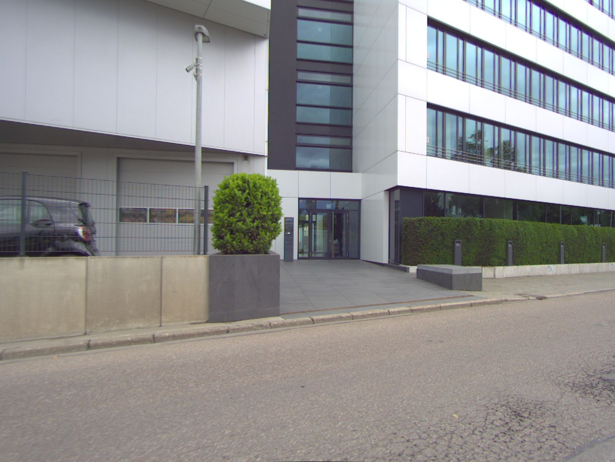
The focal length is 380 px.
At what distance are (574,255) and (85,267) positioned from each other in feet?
67.1

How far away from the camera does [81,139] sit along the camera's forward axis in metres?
13.2

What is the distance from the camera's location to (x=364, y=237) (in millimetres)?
20104

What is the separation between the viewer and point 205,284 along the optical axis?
626cm

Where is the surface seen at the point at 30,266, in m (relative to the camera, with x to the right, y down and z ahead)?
(-3.70, 0.46, 5.21)

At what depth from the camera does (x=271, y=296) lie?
6.81 meters

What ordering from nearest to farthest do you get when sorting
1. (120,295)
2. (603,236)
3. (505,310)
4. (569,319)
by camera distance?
(120,295) < (569,319) < (505,310) < (603,236)

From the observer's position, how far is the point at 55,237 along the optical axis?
239 inches

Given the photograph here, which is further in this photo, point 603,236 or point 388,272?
point 603,236

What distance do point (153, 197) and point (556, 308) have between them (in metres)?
12.7

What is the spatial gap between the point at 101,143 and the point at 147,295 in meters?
9.63

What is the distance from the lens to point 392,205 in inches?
654

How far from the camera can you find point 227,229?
6.72 metres

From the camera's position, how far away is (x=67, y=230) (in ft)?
20.5

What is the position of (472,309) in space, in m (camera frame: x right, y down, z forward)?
(3.53, 1.61, 7.91)

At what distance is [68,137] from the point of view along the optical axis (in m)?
13.3

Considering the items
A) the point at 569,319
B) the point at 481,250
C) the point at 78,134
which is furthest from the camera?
the point at 481,250

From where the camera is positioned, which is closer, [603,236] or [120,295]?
[120,295]

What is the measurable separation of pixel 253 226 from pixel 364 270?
7.60 meters

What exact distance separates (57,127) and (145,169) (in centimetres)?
311

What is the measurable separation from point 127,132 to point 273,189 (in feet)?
23.6

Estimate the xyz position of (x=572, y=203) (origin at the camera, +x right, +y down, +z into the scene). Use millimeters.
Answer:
(15730, -1547, 21852)

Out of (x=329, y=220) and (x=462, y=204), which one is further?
(x=462, y=204)
